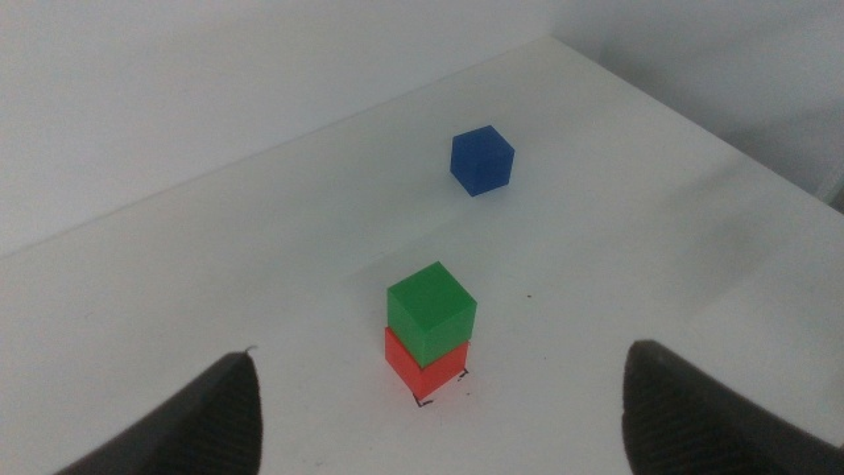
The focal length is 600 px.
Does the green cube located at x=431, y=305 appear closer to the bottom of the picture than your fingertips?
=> No
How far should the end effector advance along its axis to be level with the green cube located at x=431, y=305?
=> Roughly 29 centimeters
